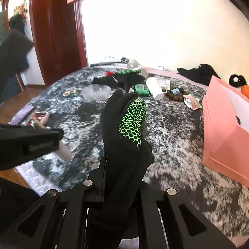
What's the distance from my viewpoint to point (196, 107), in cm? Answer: 36.0
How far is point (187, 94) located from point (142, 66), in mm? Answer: 365
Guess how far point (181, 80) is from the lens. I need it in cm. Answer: 52.6
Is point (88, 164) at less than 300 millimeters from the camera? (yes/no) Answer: Yes.
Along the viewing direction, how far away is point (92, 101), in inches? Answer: 14.0
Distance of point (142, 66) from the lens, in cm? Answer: 66.9
